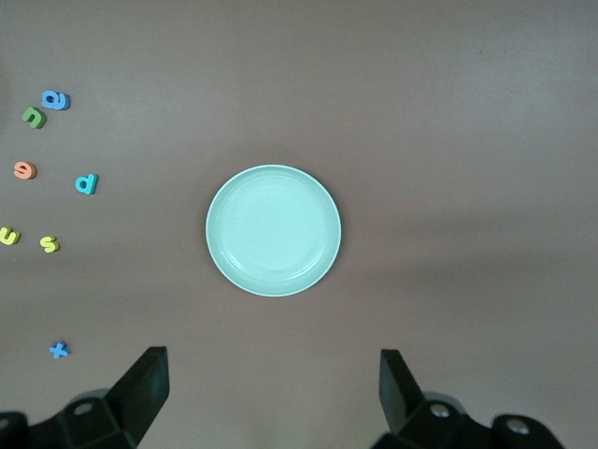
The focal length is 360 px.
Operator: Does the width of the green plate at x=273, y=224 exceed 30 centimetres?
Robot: No
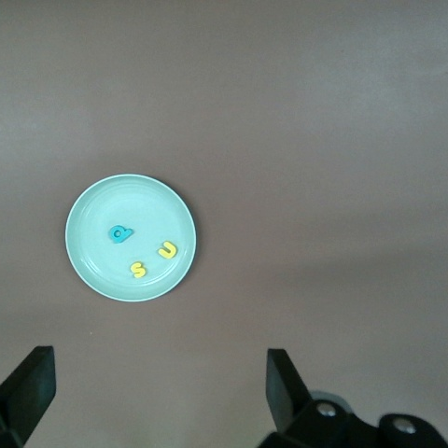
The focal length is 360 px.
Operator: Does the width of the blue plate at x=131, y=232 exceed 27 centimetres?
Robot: No
